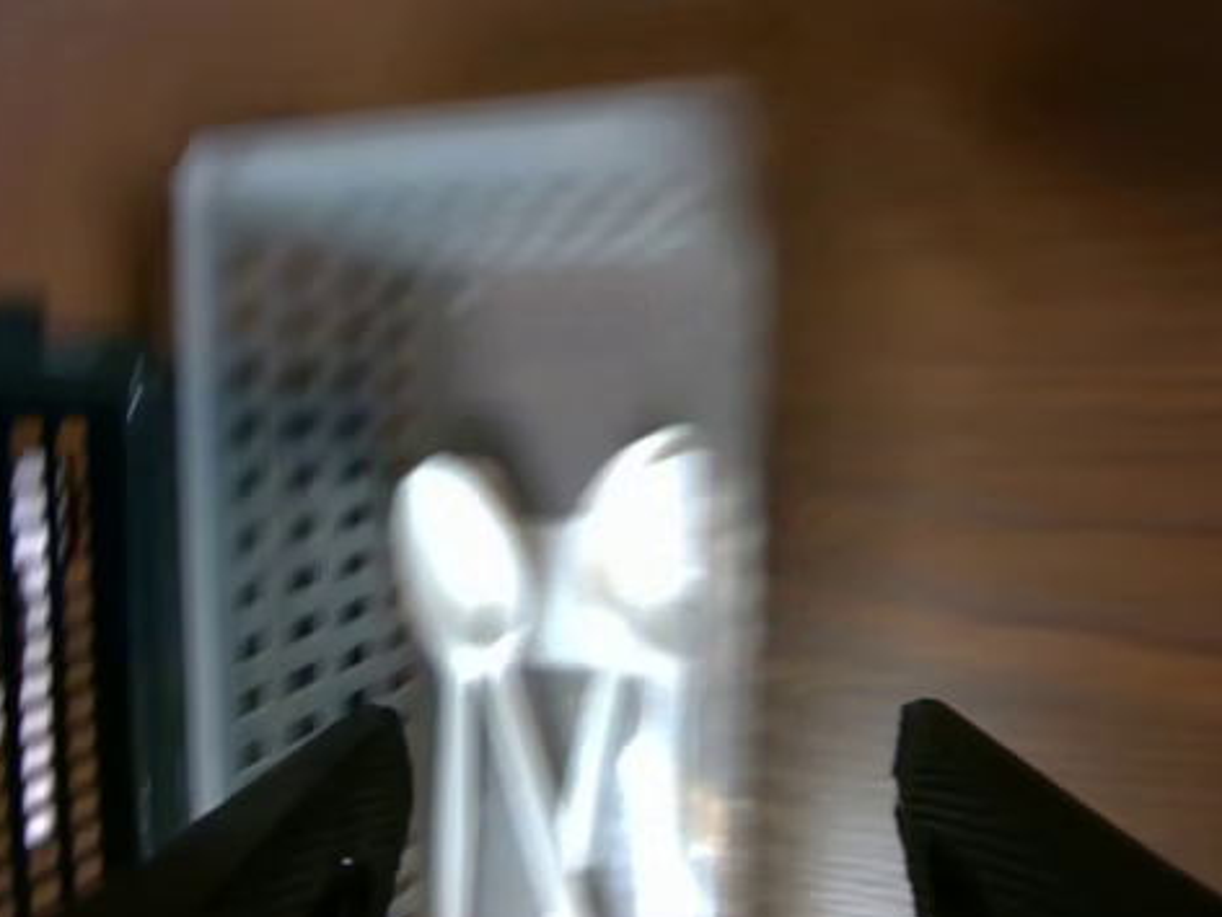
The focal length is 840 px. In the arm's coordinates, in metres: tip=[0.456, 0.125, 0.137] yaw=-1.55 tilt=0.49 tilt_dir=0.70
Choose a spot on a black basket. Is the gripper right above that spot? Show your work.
Black basket: at (3, 439)
Where the gripper would land: (808, 564)
Offset right in the picture ≈ -0.239 m
Offset up in the picture ≈ 0.033 m
Picture right, in the arm's axes = (cos(yaw), sin(yaw)) = (cos(-1.55), sin(-1.55)) = (0.021, -1.000)
Picture up, in the arm's axes = (-sin(yaw), cos(yaw)) = (1.000, 0.021)
Move = offset right × picture right + offset up × picture up = -0.239 × (0.021, -1.000) + 0.033 × (1.000, 0.021) = (0.028, 0.240) m
Target = tip + move = (0.456, 0.125) + (0.028, 0.240) = (0.484, 0.365) m
Length of the move = √(0.028² + 0.240²) = 0.242 m
Lined up (within 0.02 m)? 0.242 ≥ 0.02, so no
